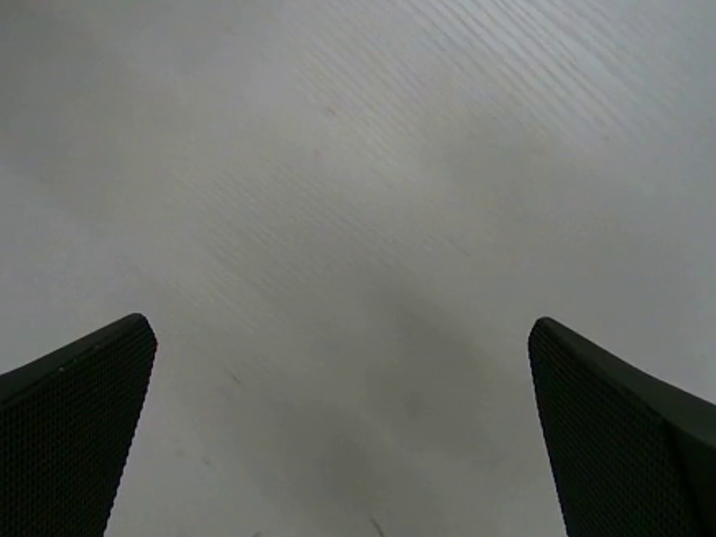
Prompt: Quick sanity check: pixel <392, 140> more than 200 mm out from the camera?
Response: yes

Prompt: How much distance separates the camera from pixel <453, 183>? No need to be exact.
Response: about 314 mm

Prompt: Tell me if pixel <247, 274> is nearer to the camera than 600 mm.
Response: yes

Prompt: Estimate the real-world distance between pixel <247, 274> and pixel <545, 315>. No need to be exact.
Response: about 153 mm

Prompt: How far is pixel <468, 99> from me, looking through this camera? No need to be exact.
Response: about 307 mm

